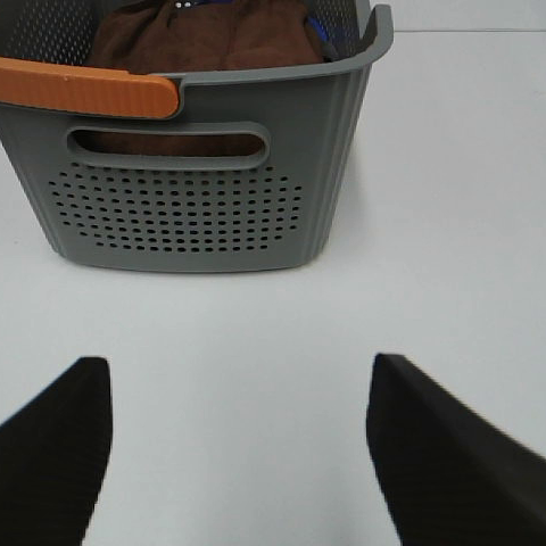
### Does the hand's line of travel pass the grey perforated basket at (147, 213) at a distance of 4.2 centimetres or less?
nope

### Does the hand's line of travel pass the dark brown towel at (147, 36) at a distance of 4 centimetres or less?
nope

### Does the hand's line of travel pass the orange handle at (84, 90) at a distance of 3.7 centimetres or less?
nope

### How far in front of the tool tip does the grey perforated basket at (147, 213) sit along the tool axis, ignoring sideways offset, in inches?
Still 10.6 inches.

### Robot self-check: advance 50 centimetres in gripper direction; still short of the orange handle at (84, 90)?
nope

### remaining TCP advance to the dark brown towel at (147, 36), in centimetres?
About 41.3 centimetres, forward only.

